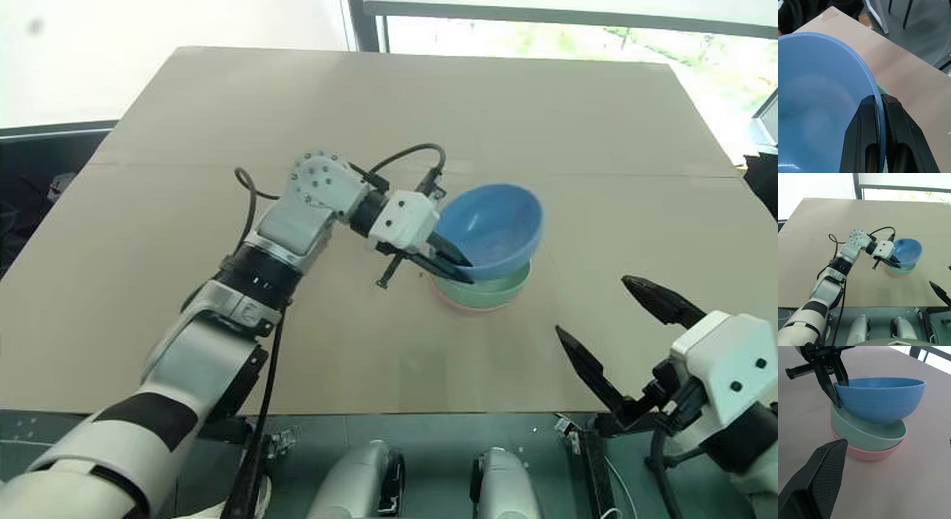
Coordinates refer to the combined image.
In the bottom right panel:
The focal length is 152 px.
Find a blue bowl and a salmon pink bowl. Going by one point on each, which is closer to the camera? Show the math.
Blue bowl: pixel (879, 400), depth ≈ 19.1 cm
Salmon pink bowl: pixel (864, 454), depth ≈ 22.6 cm
Compare the depths: 19.1 < 22.6
Closer to the camera: blue bowl
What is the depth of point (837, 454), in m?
0.081
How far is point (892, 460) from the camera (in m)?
0.277
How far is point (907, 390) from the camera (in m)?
0.192
